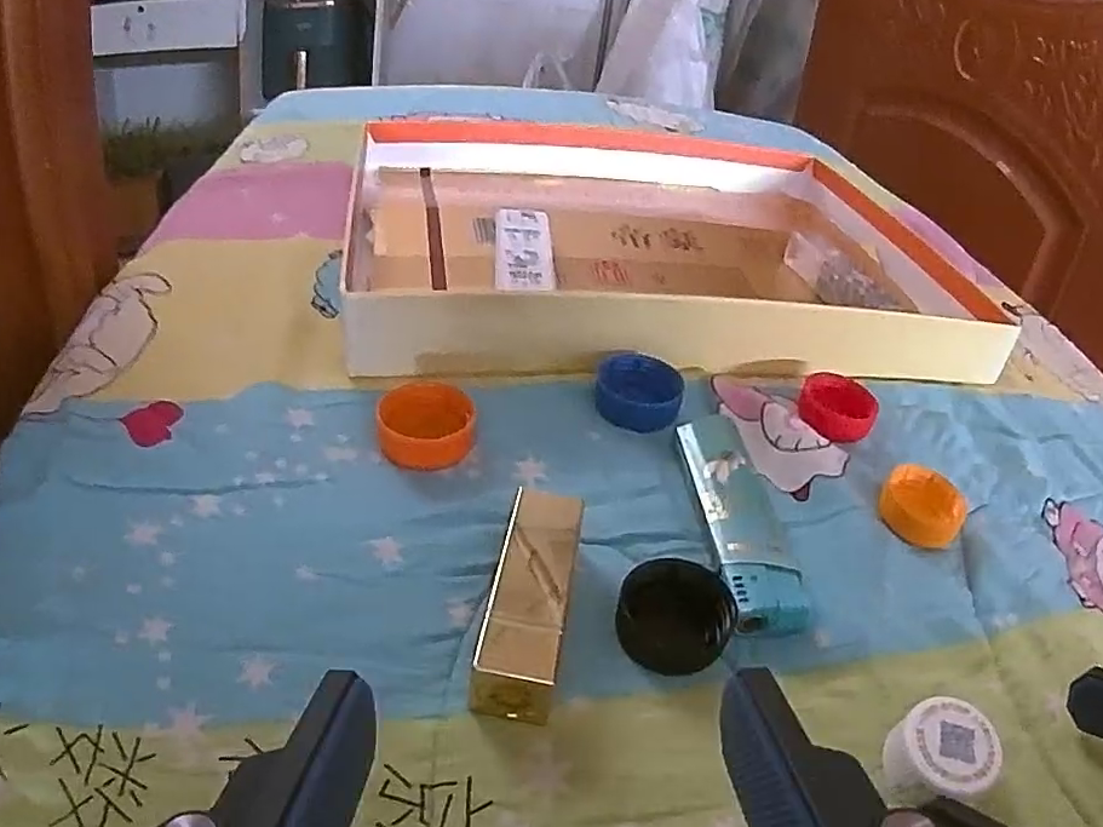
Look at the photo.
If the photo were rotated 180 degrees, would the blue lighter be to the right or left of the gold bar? left
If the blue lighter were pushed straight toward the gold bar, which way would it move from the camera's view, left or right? left
